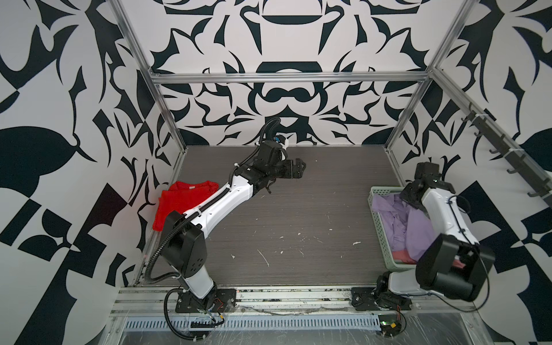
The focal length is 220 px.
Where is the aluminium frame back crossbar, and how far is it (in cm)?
(158, 79), 95.3 cm
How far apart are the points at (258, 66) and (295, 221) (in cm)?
68.6
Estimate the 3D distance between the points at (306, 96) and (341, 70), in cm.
19.0
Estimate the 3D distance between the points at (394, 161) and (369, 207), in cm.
41.0
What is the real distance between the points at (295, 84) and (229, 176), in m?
0.627
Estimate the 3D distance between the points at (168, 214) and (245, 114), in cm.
76.9
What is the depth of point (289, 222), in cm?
94.7
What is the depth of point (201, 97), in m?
1.045
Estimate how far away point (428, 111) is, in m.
0.980
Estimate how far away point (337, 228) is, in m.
0.927
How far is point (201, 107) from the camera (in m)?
1.096
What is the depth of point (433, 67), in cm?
90.5
